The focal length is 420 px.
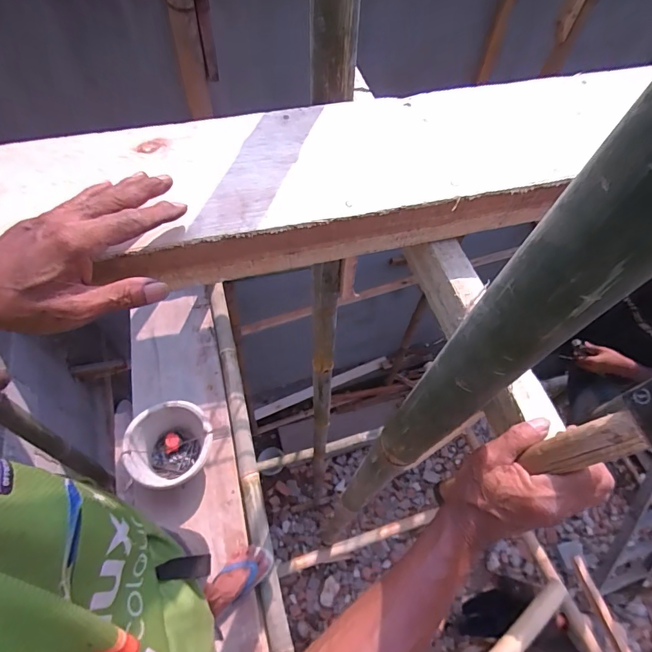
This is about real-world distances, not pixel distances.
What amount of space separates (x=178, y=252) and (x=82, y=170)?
12.6cm

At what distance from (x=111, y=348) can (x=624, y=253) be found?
247.5 centimetres

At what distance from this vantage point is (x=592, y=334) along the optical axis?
1216mm

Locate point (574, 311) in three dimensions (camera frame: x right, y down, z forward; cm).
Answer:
(12.8, -0.8, 21.3)

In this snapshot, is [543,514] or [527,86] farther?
[527,86]

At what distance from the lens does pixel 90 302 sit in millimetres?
293

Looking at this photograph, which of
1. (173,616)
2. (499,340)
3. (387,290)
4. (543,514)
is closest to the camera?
(499,340)

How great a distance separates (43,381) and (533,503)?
2.601 metres

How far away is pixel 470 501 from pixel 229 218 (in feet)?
1.026

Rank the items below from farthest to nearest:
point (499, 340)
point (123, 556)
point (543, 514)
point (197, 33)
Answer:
point (197, 33) → point (123, 556) → point (543, 514) → point (499, 340)

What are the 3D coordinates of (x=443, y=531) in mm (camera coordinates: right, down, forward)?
(99, 174, 347)

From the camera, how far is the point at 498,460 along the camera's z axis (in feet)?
1.128

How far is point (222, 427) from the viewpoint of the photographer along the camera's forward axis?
148.0 cm

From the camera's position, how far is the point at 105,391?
8.006 ft

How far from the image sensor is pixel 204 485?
1345 mm

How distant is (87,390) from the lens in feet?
7.865

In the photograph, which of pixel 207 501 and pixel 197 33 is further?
pixel 207 501

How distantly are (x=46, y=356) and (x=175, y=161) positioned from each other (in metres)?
2.278

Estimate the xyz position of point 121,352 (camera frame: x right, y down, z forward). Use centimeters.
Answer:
(-112.8, 14.8, 232.1)

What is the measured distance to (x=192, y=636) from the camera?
16.50 inches

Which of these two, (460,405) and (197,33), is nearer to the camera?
(460,405)

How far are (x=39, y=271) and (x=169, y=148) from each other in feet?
0.600

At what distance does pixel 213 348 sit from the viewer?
5.378 feet
